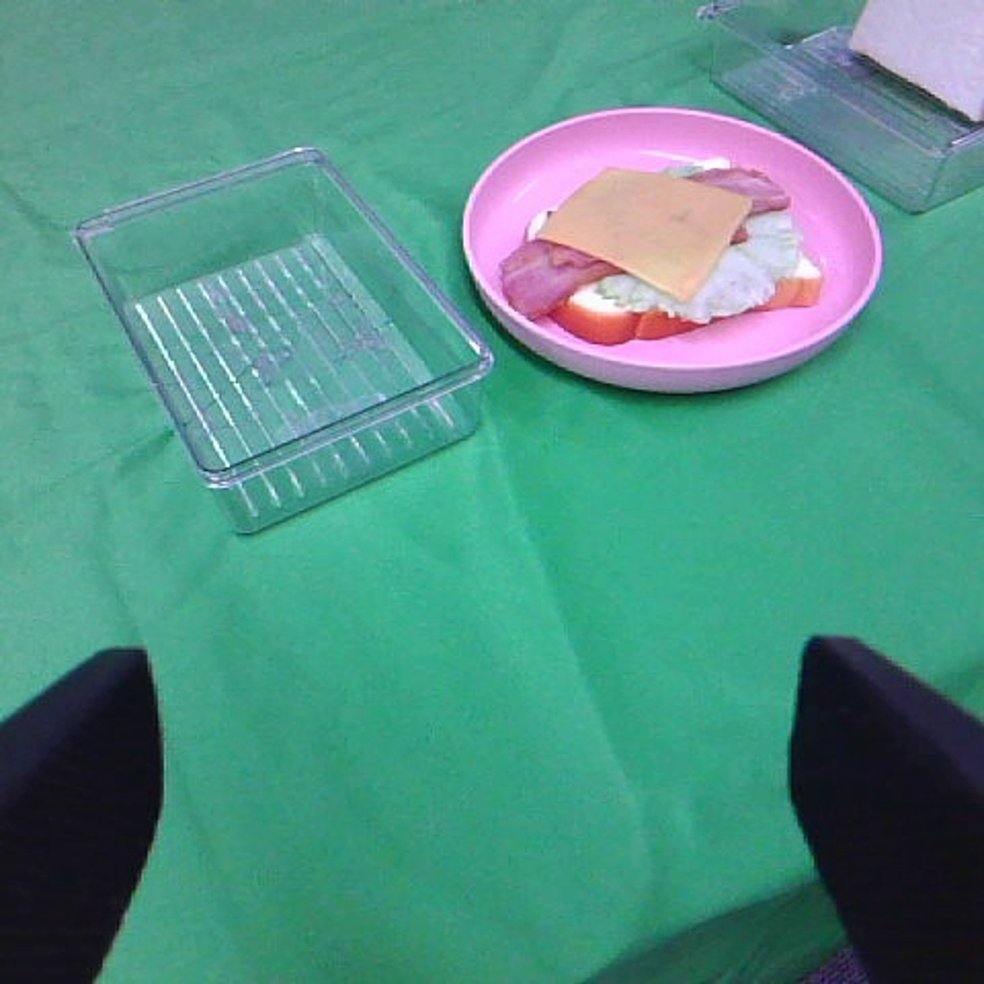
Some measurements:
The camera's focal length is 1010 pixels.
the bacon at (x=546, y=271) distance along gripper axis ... 0.405 m.
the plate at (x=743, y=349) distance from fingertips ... 0.408 m.
